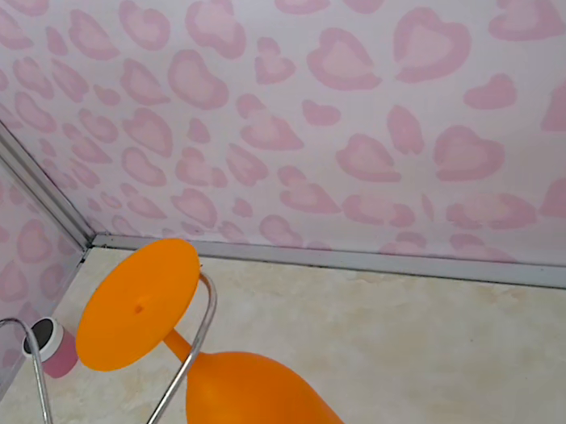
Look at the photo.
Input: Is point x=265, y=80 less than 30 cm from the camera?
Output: no
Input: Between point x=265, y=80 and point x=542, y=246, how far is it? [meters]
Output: 0.301
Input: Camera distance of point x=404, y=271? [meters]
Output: 0.630
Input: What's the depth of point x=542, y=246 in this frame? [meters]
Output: 0.581
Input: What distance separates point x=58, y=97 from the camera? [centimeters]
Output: 67.2
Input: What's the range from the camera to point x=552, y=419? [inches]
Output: 19.3
